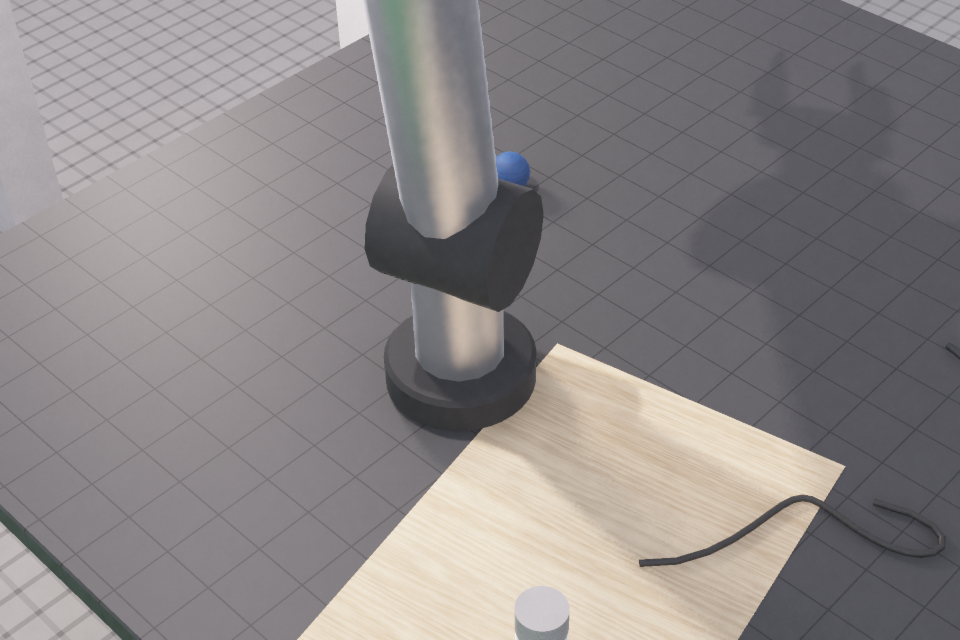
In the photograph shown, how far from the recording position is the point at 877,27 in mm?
1647

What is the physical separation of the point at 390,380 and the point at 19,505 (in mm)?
310

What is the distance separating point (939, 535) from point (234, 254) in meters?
0.677

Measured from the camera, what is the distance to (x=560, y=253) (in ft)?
4.495

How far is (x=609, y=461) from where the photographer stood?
1.178 m

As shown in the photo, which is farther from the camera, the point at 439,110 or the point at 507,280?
the point at 507,280

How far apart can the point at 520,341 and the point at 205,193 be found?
40.1cm

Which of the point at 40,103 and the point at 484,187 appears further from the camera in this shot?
the point at 40,103

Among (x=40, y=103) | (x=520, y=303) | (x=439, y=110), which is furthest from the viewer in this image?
(x=40, y=103)

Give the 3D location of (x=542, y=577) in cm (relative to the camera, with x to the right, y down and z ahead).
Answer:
(4.7, 19.2, 109.5)

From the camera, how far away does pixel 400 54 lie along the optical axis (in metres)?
0.959

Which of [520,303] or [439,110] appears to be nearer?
[439,110]

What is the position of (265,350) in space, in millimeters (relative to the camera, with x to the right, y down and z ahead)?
(-188, 27, 1282)

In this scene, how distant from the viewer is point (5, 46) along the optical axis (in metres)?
2.409

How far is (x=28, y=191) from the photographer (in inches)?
101.74

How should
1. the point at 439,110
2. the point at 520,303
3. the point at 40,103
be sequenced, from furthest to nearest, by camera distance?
the point at 40,103 > the point at 520,303 > the point at 439,110

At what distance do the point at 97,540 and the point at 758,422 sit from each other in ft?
1.762

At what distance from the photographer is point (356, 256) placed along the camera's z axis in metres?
1.373

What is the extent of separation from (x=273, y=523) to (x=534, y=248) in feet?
0.973

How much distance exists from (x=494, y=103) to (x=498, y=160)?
154 millimetres

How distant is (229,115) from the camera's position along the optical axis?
1.546 metres

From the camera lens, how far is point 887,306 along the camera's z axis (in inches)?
51.47

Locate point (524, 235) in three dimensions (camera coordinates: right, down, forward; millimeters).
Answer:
(34, -65, 1128)
